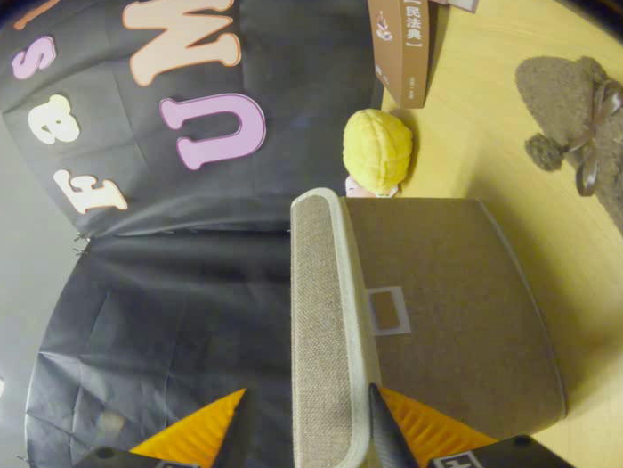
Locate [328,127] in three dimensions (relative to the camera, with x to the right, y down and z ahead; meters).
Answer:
(0.052, -0.380, 0.845)

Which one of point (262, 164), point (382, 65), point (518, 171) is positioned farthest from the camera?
point (262, 164)

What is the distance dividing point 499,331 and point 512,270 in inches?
2.97

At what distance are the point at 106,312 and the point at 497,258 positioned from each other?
44.34 inches

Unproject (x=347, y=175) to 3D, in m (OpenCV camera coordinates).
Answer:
(0.124, -0.238, 1.000)

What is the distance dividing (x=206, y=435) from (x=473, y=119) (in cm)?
39.5

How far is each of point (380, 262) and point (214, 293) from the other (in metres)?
0.797

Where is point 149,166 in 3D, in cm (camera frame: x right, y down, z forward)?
(-56.6, -29.7, 90.1)

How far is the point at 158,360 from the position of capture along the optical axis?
70.8 cm

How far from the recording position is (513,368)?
0.491ft

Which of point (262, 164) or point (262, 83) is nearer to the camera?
point (262, 83)

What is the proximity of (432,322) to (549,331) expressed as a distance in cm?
13.2

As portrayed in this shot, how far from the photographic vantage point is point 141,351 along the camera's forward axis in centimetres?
72.6

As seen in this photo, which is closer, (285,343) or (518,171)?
(518,171)

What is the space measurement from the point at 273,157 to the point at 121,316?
810 mm

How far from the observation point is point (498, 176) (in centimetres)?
26.1

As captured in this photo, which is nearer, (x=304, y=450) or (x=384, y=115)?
(x=304, y=450)

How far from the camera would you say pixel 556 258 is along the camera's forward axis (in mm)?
184

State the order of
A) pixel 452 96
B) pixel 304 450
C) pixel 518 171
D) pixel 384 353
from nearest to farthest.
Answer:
pixel 304 450 < pixel 384 353 < pixel 518 171 < pixel 452 96

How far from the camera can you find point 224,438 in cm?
7.7

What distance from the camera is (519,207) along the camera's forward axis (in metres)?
0.234

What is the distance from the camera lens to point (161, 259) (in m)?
1.008

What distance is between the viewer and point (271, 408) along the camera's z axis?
2.021ft
